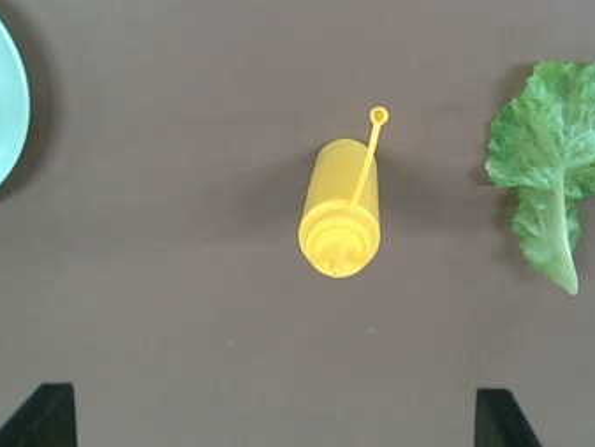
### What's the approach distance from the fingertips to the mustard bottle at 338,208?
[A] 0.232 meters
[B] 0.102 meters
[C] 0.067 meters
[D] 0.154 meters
[A] 0.232 meters

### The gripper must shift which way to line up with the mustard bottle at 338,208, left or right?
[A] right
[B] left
[A] right

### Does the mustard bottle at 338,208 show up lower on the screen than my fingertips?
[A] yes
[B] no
[B] no

